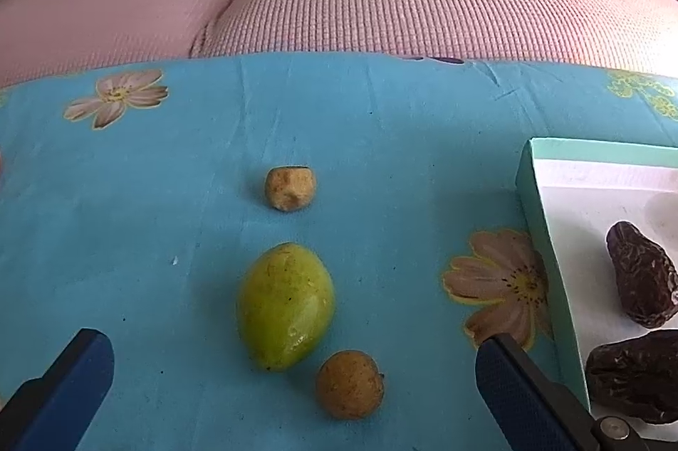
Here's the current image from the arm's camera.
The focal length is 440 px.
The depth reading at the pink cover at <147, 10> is 49.5 cm.
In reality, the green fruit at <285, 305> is 4.1 cm wide.
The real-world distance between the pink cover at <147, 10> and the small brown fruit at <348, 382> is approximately 51.3 cm.
